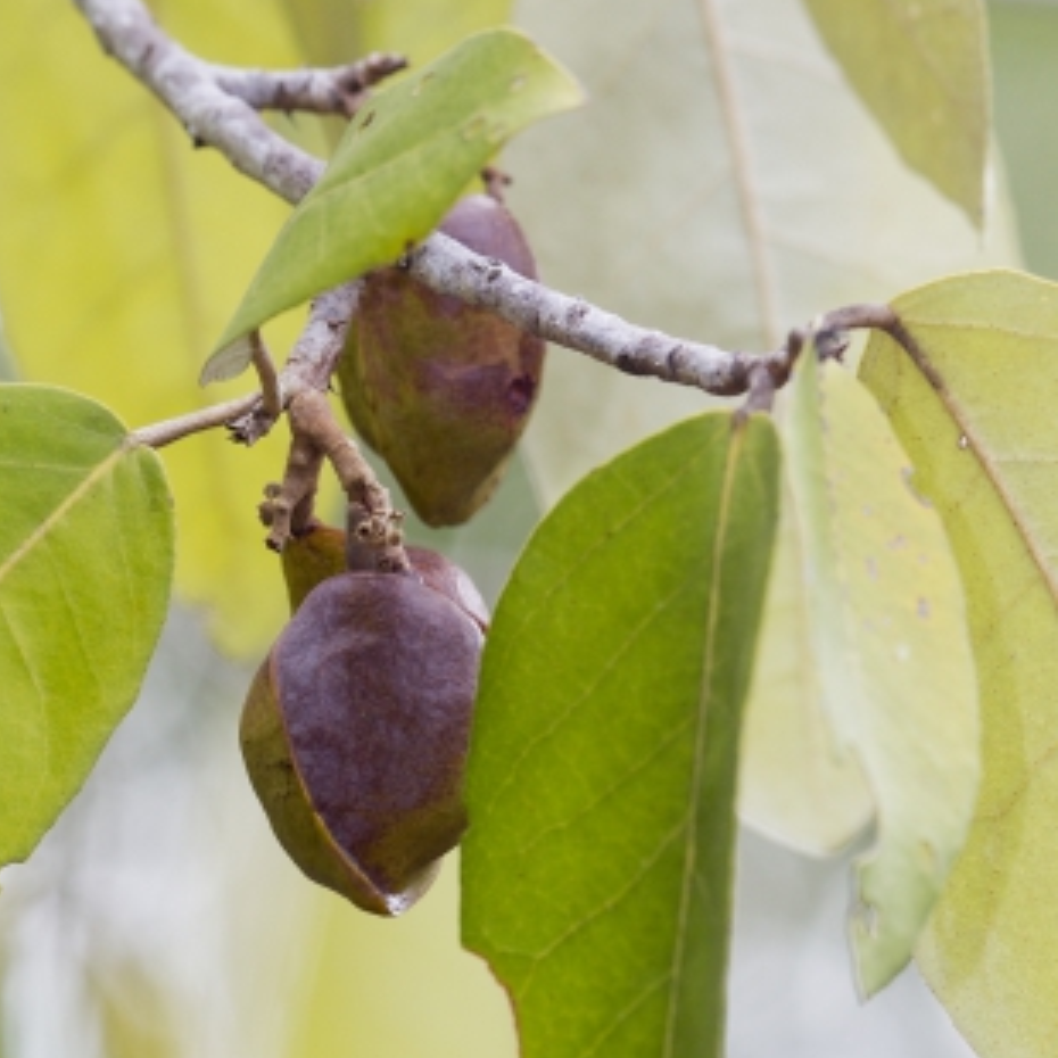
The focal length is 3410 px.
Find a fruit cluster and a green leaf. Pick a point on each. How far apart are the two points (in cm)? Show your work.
Fruit cluster: pixel (390, 602), depth ≈ 25.7 cm
Green leaf: pixel (605, 1001), depth ≈ 24.3 cm
Difference in the image plane ≈ 3.3 cm
Depth difference = 25.7 - 24.3 = 1.4 cm
Distance = √(difference in the image plane² + depth difference²) = √(3.3² + 1.4²) = 3.6 cm
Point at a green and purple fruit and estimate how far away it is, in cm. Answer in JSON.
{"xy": [366, 735], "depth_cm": 25.3}
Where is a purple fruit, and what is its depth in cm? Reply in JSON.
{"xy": [445, 373], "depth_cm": 27.6}
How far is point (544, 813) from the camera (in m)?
0.248
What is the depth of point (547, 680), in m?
0.248
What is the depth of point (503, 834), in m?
0.249
